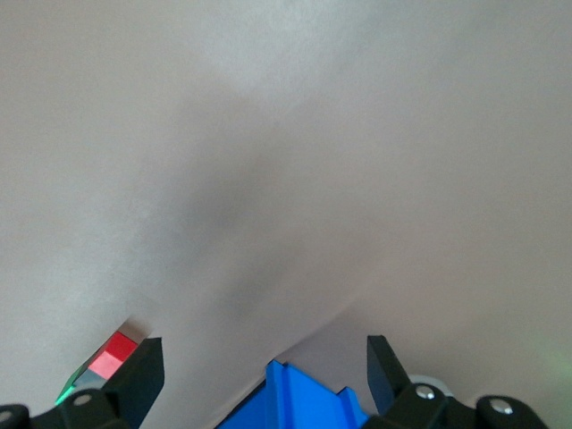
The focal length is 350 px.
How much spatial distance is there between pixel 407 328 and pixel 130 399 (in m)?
0.417

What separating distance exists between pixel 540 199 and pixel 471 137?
12.6 centimetres

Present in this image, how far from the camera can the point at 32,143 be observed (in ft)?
1.134

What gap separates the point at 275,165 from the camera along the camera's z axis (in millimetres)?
373

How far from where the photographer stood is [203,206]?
1.256 ft

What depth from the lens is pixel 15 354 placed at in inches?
16.96

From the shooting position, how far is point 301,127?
14.22 inches

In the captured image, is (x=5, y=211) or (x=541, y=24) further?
(x=5, y=211)

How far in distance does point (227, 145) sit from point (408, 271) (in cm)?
26.8

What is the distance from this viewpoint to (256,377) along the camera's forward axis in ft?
1.559

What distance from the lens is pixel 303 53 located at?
33.6 centimetres

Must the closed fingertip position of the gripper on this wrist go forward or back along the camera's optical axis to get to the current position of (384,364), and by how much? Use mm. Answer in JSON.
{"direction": "back", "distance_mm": 41}

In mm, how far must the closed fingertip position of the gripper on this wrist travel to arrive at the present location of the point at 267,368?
330

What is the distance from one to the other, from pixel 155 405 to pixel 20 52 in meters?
0.451

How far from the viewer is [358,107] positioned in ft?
1.176

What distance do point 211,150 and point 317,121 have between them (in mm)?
115

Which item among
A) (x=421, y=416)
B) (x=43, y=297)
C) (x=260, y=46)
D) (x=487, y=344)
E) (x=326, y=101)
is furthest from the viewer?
(x=487, y=344)

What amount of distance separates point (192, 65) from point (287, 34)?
0.096 meters

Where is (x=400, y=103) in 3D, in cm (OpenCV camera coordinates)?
(11.8, -11.8, 36.0)

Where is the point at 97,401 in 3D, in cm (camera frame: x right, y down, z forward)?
(-5.7, 5.6, 10.2)

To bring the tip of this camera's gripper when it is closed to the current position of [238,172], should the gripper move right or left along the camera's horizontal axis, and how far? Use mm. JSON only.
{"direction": "left", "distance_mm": 43}

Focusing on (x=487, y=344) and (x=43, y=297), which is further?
(x=487, y=344)

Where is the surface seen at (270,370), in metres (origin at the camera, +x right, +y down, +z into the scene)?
(-0.023, 0.203, 0.453)

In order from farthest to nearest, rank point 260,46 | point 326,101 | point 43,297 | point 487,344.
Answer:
point 487,344
point 43,297
point 326,101
point 260,46

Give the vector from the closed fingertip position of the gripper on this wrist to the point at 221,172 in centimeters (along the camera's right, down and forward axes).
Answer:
(-6.1, -10.7, 20.7)

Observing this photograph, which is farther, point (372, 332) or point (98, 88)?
point (372, 332)

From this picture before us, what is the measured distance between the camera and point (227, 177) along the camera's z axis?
0.373 m
